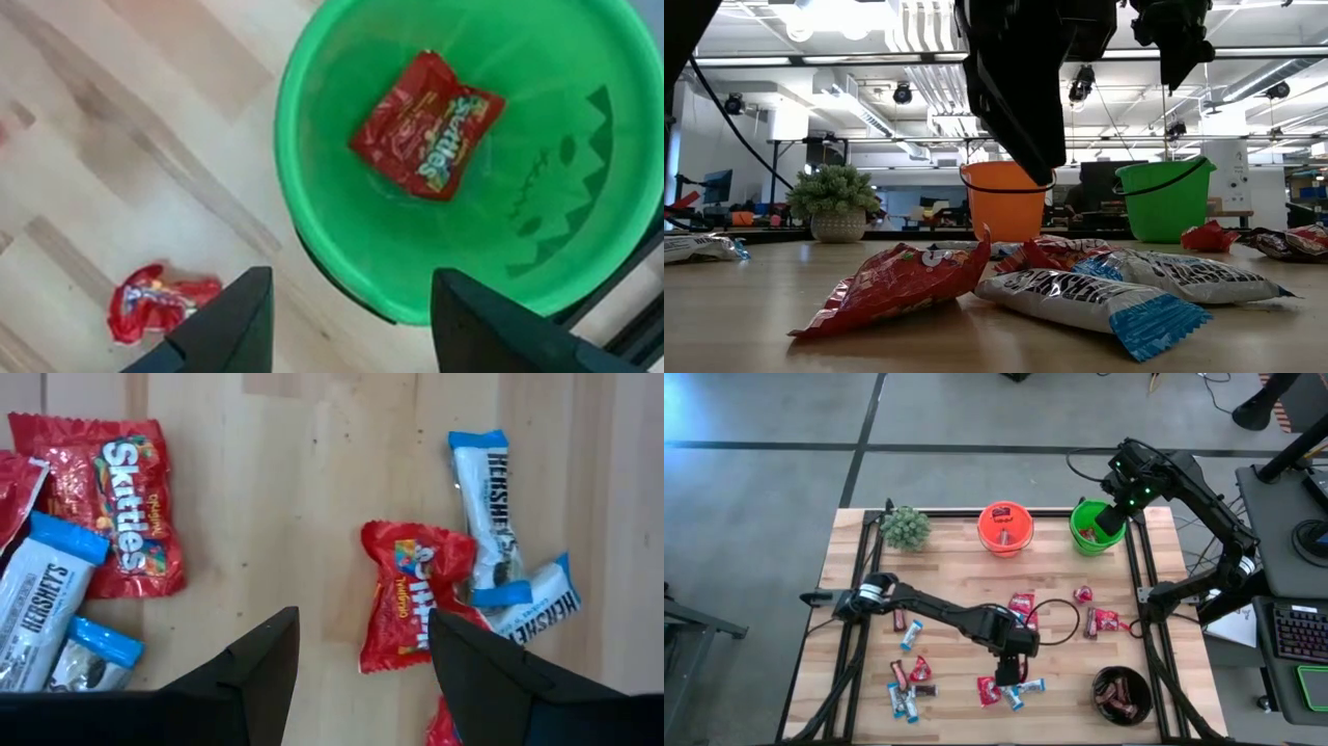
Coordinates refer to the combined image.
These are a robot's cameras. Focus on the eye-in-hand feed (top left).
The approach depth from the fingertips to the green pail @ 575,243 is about 0.141 m.
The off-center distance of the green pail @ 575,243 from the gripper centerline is 0.111 m to the right.
